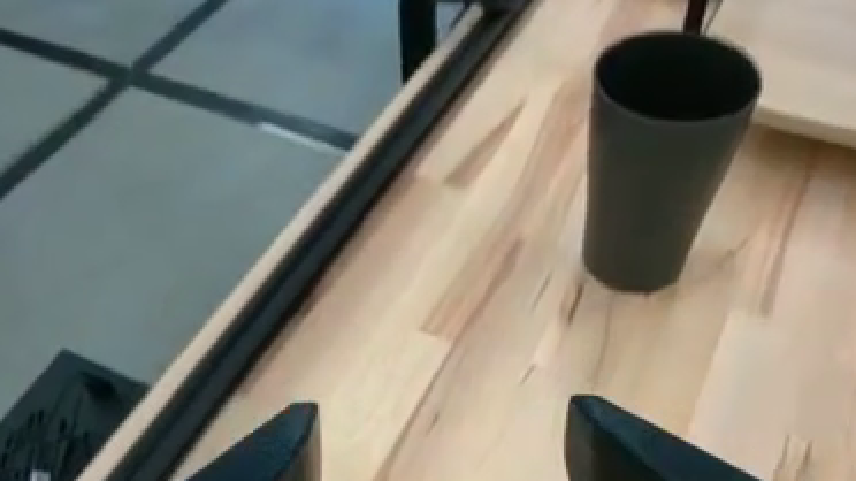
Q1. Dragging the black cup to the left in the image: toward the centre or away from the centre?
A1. toward the centre

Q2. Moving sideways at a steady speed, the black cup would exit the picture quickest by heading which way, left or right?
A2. right

